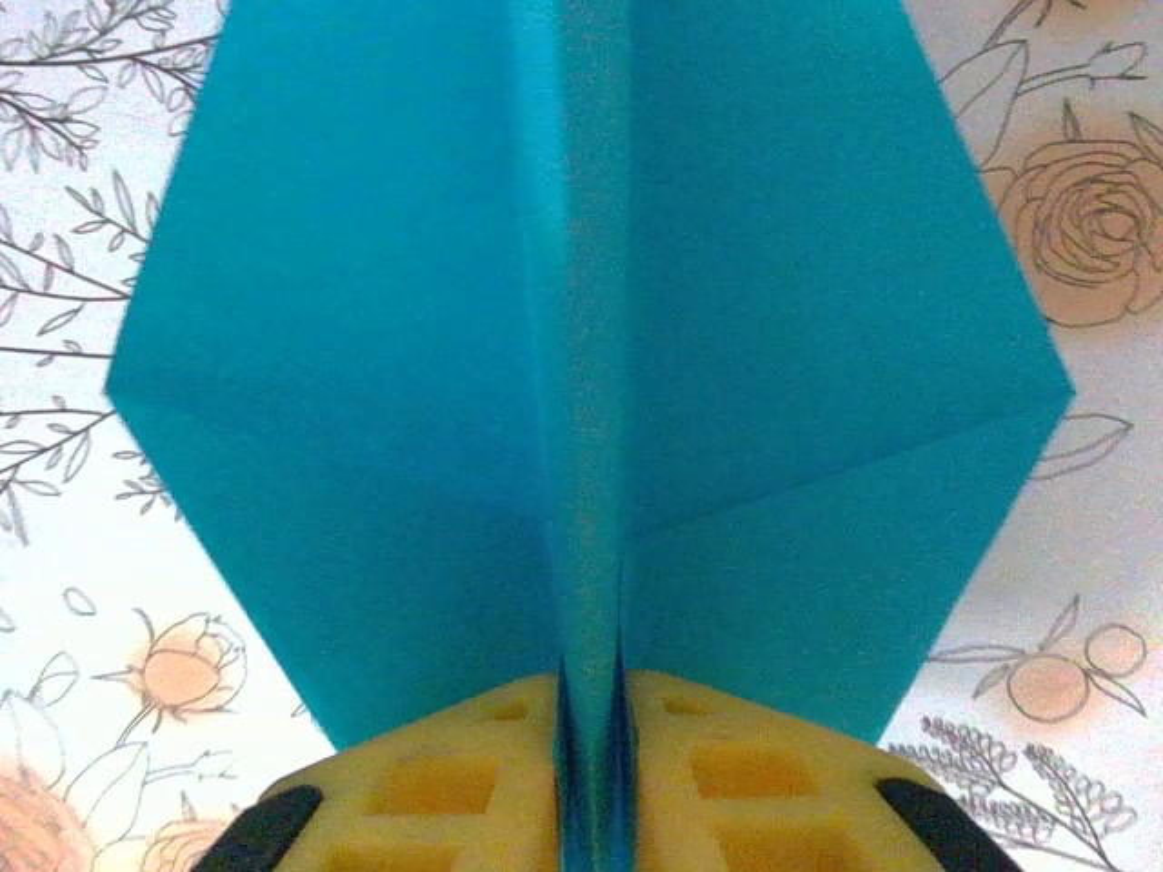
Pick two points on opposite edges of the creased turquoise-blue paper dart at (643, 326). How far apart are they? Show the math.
True size ≈ 11.2 cm
Endpoints: (204, 543), (970, 165)
Apparent size = √((970 − 204)² + (543 − 165)²) = 854 px
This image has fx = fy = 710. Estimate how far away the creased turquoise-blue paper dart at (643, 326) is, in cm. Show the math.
Depth = focal length × true size ÷ apparent size = 710 × 11.2 ÷ 854 = 9.3 cm
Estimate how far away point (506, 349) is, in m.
0.092
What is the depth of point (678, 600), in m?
0.091
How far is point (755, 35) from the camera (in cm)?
8.8
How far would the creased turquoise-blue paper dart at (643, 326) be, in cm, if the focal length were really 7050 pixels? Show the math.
Depth = focal length × true size ÷ apparent size = 7050 × 11.2 ÷ 854 = 92.5 cm
